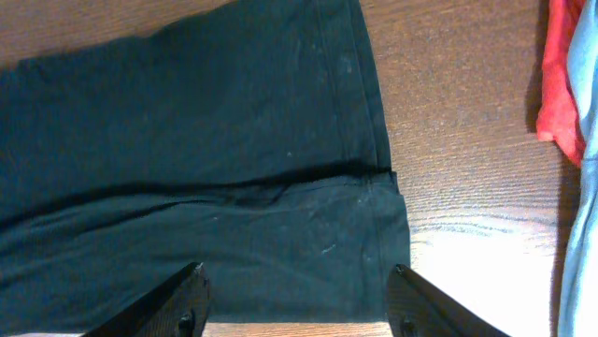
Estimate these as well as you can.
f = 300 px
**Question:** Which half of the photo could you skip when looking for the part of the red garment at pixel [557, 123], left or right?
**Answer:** Left

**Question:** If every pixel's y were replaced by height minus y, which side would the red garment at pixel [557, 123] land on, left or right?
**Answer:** Right

